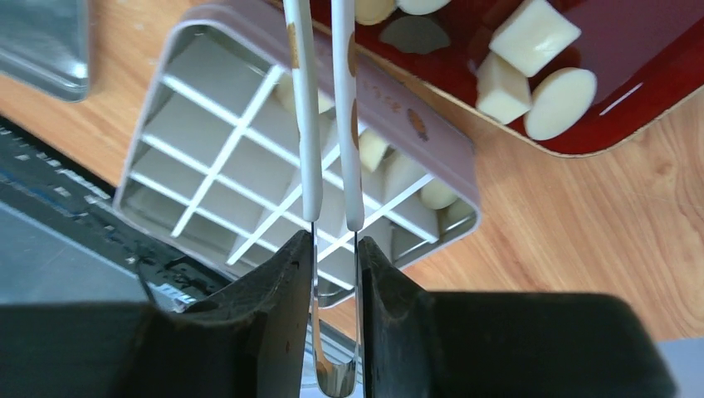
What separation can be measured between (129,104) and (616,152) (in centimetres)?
32.3

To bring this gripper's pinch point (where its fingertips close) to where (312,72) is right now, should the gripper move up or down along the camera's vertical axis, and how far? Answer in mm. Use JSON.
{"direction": "up", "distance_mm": 62}

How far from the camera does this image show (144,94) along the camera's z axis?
0.240 meters

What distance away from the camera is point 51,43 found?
0.713ft

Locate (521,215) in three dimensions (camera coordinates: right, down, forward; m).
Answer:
(0.132, 0.015, 0.271)

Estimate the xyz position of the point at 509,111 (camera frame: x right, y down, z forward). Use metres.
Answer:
(0.077, -0.041, 0.169)

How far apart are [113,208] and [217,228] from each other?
13.6 cm

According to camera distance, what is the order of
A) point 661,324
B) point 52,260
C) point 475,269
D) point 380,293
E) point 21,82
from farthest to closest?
1. point 52,260
2. point 661,324
3. point 475,269
4. point 21,82
5. point 380,293

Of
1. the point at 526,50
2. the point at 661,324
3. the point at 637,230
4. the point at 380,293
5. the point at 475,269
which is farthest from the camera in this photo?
the point at 661,324

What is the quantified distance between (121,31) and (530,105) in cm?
23.0

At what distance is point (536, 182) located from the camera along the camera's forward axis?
0.246 meters

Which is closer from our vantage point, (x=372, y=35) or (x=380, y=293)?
(x=380, y=293)

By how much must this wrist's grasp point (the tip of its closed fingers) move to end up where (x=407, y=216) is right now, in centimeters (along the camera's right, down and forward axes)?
(4.2, -0.6, 6.8)

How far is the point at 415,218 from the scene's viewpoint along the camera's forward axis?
22.2cm

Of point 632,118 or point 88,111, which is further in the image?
point 88,111

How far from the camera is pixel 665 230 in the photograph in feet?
0.854

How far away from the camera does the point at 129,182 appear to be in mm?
231

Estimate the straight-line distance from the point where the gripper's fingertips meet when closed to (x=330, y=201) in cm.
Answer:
10.0

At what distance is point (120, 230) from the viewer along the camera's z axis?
37.5cm

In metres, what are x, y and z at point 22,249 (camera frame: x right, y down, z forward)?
(-0.403, 0.064, 0.436)

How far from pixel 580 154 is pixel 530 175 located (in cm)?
4.5

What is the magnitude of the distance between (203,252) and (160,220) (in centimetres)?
4.0

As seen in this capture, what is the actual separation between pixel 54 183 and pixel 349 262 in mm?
287

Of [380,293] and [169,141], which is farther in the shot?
[169,141]

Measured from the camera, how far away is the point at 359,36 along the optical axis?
0.172m

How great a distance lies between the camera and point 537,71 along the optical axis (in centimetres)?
17.1

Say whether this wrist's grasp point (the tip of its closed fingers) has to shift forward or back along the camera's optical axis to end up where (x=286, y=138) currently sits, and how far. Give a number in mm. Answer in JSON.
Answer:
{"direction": "forward", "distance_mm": 43}
